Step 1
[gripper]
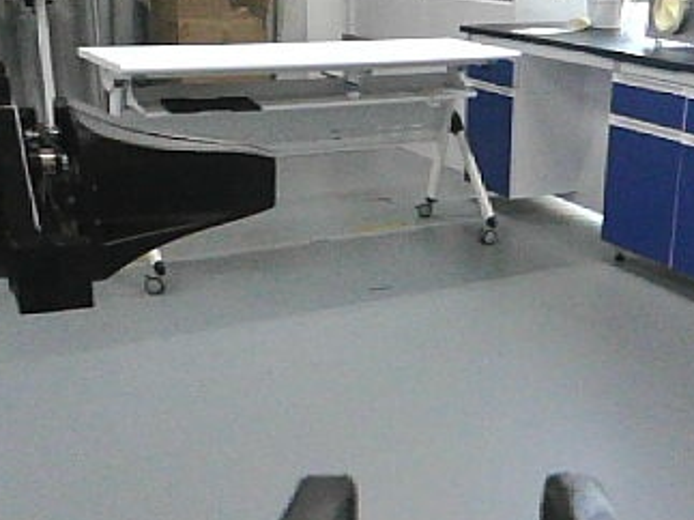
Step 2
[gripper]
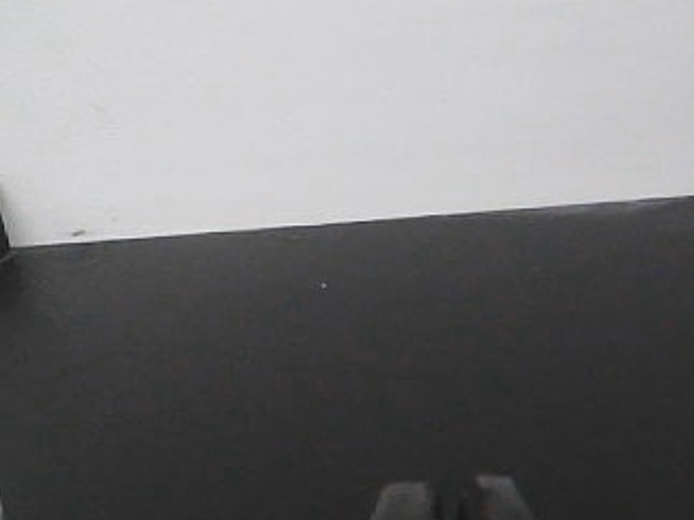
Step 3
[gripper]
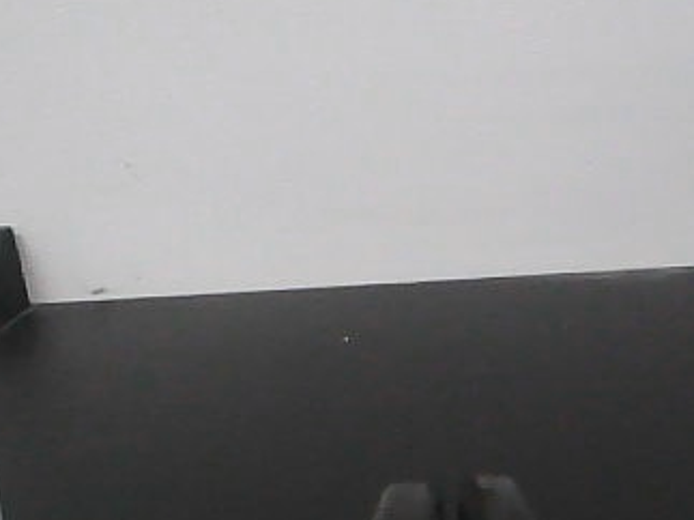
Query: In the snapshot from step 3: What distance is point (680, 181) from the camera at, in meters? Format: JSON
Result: {"estimate_m": 0.84}
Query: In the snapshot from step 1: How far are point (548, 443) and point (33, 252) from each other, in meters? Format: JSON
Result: {"estimate_m": 2.17}
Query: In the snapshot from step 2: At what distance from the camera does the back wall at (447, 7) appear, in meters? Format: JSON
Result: {"estimate_m": 0.82}
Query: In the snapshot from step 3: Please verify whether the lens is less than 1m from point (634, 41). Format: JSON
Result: {"estimate": true}
